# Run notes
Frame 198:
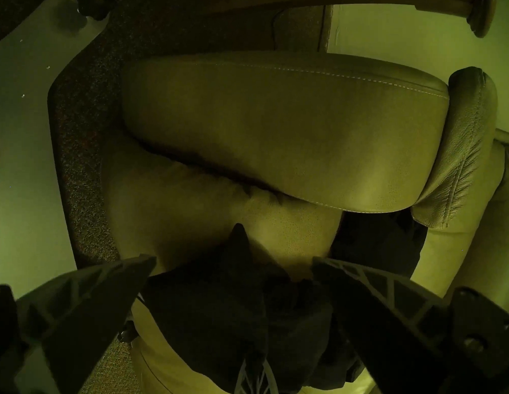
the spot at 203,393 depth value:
39.9 centimeters.
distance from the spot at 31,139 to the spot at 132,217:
22.6 centimeters.
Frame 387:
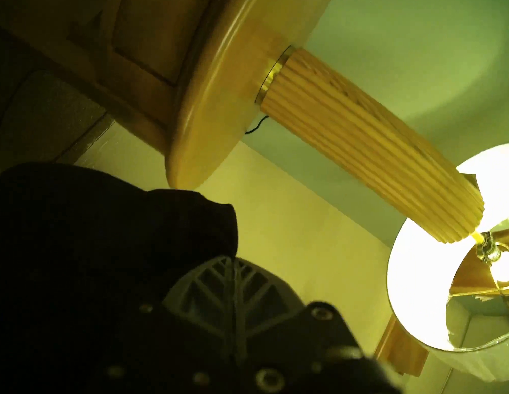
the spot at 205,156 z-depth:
30.7 centimeters.
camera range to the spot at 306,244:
125.2 centimeters.
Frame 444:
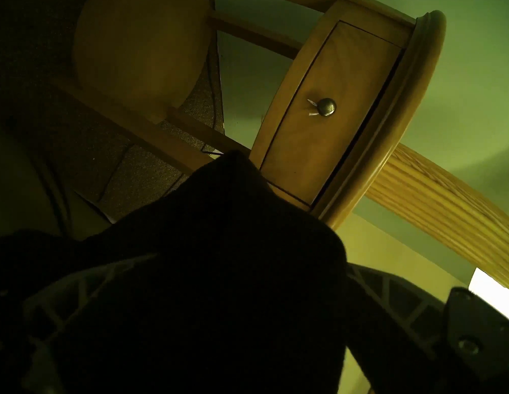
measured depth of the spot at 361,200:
121.4 centimeters.
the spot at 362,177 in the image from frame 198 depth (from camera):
22.7 centimeters.
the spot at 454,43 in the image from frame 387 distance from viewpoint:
46.7 centimeters.
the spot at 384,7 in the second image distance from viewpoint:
49.3 centimeters.
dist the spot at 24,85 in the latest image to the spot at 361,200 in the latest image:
131.7 centimeters.
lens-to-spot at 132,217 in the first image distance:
29.9 centimeters.
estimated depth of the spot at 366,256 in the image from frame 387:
133.8 centimeters.
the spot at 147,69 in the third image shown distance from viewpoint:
53.9 centimeters.
